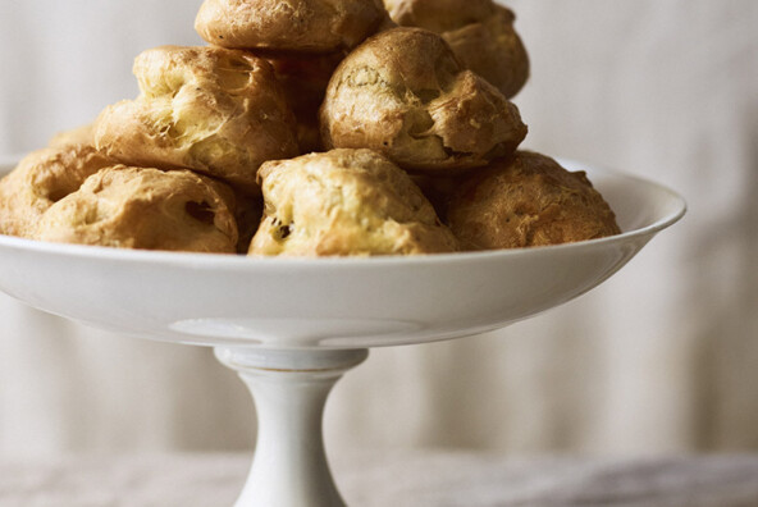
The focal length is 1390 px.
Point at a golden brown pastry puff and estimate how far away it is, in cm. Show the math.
Position in the image: (418, 105)
Endpoints: (330, 82), (525, 136)
Span in the image = √((525 − 330)² + (136 − 82)²) = 202 px
Actual span ≈ 6.3 cm
Depth = focal length × actual span / span in the image = 1390 × 6.3 / 202 = 43.4 cm
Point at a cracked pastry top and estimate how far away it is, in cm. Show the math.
Position in the image: (200, 115)
Endpoints: (100, 115), (292, 115)
Span in the image = 292 − 100 = 192 px
Actual span ≈ 6.0 cm
Depth = focal length × actual span / span in the image = 1390 × 6.0 / 192 = 43.4 cm
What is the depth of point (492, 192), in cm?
44.2
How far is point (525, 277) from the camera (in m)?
0.378
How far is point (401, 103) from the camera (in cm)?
43.3
